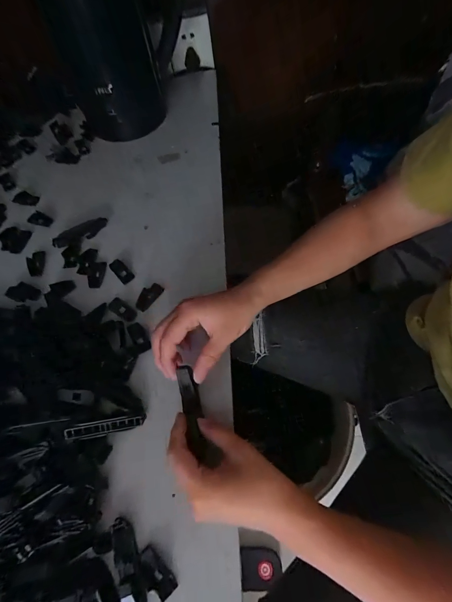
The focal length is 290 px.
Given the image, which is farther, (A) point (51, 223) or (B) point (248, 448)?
(A) point (51, 223)

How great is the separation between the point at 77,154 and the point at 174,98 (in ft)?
0.890

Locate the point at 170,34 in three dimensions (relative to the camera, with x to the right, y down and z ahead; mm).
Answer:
(-88, -424, 464)

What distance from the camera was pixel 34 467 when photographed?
28.0 centimetres

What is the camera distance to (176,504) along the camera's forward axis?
0.951 feet

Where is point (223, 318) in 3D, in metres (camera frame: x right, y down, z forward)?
(-0.003, 0.018, 0.301)

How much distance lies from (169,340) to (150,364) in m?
0.076

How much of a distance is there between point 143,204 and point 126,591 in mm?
454

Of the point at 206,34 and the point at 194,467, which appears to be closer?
the point at 194,467

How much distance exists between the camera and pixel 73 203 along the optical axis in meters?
0.469

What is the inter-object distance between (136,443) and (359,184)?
736mm

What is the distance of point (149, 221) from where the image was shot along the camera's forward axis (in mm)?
444

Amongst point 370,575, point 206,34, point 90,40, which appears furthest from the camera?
point 206,34

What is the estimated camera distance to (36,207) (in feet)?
1.518

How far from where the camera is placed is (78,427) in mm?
293

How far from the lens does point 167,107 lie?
661 mm

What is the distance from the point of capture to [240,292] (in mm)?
313

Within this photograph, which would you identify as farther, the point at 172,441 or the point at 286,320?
the point at 286,320

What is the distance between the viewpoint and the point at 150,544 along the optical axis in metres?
0.273

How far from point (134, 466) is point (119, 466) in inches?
0.57

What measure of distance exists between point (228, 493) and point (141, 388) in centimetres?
15.0

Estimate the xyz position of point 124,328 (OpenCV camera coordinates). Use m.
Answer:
(-0.126, 0.035, 0.362)

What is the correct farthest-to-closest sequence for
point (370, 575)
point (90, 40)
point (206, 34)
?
point (206, 34) > point (90, 40) > point (370, 575)
